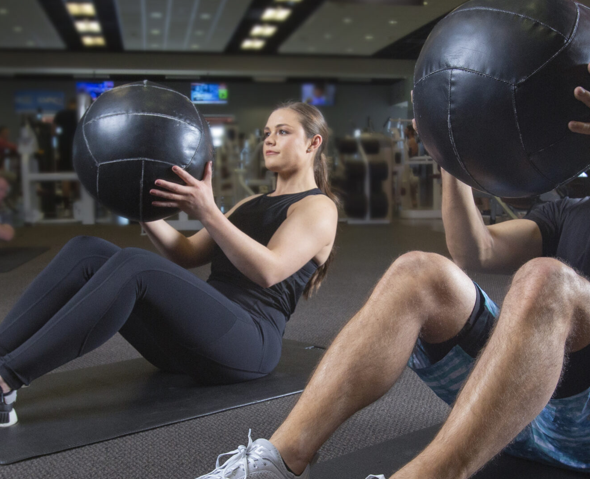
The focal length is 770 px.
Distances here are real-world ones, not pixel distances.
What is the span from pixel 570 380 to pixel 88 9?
13.7 meters

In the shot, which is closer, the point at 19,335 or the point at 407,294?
the point at 407,294

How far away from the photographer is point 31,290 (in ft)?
6.03

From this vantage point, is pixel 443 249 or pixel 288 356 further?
pixel 288 356

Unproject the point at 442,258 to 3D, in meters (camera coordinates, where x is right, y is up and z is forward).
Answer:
(0.24, -0.03, 1.23)

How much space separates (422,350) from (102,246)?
0.89m

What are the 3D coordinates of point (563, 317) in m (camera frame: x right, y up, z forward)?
(0.38, -0.11, 1.07)

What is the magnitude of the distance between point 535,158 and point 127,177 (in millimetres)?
946

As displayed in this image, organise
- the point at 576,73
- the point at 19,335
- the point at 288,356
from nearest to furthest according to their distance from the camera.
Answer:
the point at 576,73, the point at 19,335, the point at 288,356

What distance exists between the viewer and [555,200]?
66.5 inches

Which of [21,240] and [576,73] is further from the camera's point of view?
[21,240]

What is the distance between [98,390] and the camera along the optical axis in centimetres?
222

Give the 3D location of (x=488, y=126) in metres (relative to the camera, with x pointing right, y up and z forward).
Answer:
(0.28, 0.16, 1.09)

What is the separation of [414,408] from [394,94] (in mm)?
895

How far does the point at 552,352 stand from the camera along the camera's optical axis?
1.06 metres

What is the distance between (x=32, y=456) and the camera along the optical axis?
1.69 m

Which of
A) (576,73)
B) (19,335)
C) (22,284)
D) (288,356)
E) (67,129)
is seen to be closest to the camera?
(576,73)

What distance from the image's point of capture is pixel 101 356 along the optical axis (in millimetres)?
2841

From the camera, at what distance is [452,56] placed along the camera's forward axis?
1.13 metres

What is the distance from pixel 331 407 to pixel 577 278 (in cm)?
43

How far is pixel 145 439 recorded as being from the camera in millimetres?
1803

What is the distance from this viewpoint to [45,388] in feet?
7.45

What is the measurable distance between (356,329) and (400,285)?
0.33ft
